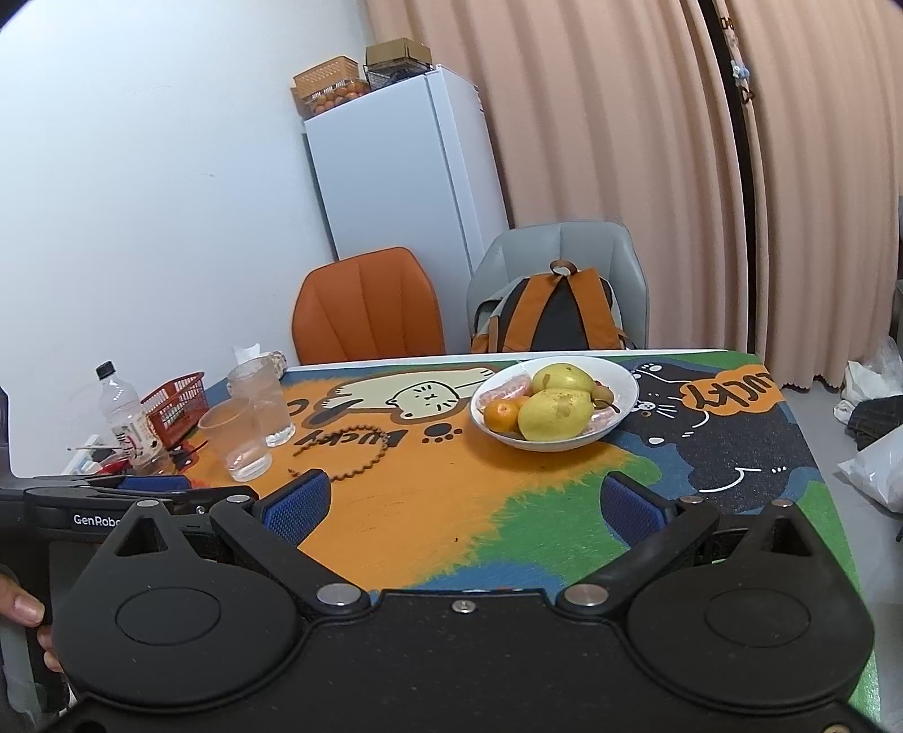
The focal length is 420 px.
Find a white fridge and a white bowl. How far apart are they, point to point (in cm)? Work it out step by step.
White fridge: pixel (402, 159), depth ≈ 120.1 cm
White bowl: pixel (613, 375), depth ≈ 52.2 cm
Offset across the image ≈ 77.7 cm
Depth offset = 120.1 - 52.2 = 67.9 cm
Total distance = √(offset across the image² + depth offset²) = √(77.7² + 67.9²) = 103.2 cm
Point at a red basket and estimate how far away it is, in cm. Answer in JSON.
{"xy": [176, 405], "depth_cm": 71.7}
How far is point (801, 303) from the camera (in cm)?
131.8
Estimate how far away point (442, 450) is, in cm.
51.2
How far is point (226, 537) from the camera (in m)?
0.072
